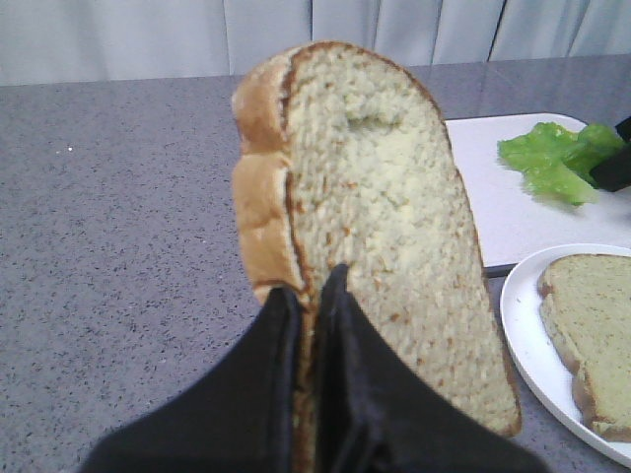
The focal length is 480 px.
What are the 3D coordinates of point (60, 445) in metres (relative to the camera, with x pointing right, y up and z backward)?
(-0.141, -0.127, -0.268)

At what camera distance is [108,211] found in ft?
1.415

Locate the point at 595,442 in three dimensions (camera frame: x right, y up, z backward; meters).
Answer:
(0.151, -0.124, -0.263)

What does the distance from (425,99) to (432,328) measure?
0.081 meters

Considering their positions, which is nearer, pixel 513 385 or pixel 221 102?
pixel 513 385

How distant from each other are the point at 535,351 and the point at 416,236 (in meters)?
0.210

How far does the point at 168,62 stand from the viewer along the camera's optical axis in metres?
0.657

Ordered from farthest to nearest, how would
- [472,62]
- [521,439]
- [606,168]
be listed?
[472,62], [606,168], [521,439]

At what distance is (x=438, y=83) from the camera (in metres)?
0.681

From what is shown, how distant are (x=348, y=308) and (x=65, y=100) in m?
0.611

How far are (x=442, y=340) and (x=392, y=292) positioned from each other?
1.07 inches

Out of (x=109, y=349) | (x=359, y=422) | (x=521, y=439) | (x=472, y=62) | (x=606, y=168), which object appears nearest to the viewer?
(x=359, y=422)

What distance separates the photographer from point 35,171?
1.564ft

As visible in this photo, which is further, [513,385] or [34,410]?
[34,410]

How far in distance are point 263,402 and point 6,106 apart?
0.649 m

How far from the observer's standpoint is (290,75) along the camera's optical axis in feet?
0.436

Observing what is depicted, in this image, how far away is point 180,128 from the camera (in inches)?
21.85

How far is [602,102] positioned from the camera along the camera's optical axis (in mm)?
643

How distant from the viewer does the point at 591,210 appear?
44.6cm

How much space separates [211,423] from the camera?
0.063 meters

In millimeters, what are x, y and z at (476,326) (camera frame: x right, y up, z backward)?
(57, -40, -172)

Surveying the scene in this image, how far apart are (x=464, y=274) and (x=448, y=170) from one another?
0.125 feet
